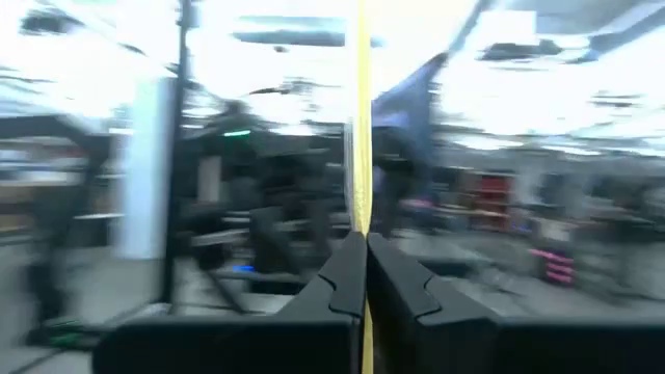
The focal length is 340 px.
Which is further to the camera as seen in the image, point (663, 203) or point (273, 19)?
point (663, 203)

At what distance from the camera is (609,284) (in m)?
4.092

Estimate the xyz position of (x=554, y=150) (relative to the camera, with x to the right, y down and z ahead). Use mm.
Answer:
(2758, -472, 4152)

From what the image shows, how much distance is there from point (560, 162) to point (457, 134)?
1360 mm

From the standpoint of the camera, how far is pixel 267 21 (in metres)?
2.685

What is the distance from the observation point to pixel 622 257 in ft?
13.484

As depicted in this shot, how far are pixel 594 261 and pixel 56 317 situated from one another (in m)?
5.211

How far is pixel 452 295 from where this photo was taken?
0.216 feet

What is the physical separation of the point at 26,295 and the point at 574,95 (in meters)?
5.077

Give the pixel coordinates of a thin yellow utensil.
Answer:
(362,124)

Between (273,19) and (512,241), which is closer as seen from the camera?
(273,19)

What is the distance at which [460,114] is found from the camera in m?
4.064

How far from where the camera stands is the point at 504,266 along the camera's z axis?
418.0 centimetres

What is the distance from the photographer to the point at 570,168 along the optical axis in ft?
13.720

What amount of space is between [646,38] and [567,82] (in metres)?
0.998

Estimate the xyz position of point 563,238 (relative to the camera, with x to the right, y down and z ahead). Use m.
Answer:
(2.929, 0.636, 4.227)

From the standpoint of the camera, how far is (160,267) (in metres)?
0.599
